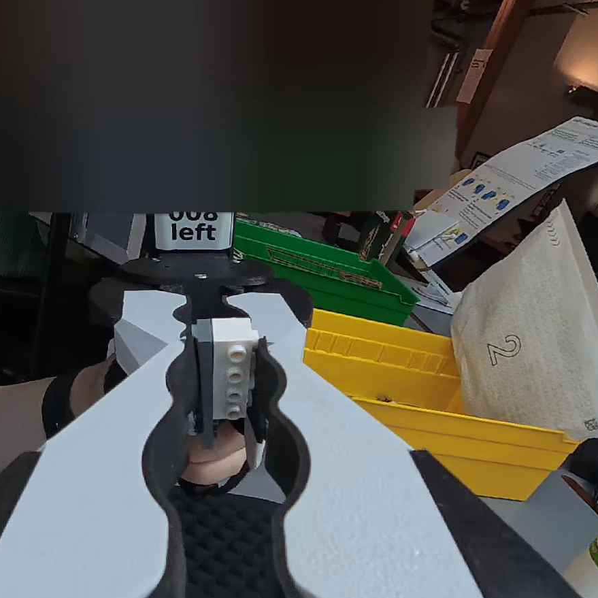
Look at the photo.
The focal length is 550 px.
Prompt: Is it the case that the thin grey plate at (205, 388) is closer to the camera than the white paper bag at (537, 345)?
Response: yes

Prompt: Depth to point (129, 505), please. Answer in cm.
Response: 7.7 cm

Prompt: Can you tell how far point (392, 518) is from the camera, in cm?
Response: 7.9 cm

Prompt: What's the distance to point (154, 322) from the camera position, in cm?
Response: 18.8 cm

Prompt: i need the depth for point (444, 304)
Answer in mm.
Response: 1348 mm

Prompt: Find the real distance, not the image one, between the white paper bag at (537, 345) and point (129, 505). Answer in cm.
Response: 62.3 cm

